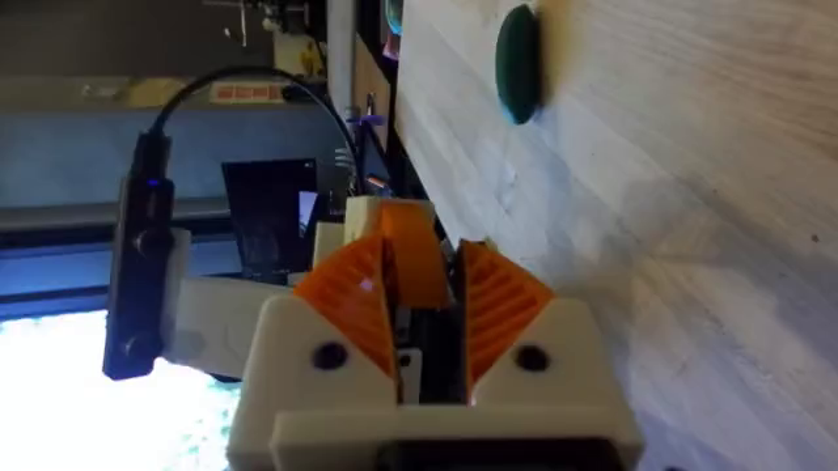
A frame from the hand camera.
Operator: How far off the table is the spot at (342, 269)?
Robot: 188 millimeters
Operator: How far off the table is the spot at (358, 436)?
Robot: 193 millimeters
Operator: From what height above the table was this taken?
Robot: 203 millimeters
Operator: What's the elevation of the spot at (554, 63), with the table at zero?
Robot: 0 millimeters
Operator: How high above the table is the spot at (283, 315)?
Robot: 205 millimeters
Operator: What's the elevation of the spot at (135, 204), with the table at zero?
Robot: 287 millimeters
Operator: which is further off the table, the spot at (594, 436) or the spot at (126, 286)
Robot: The spot at (126, 286)
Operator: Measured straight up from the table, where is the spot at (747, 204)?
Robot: 0 millimeters
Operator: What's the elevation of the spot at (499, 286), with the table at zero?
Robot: 147 millimeters
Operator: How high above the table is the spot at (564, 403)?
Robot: 152 millimeters
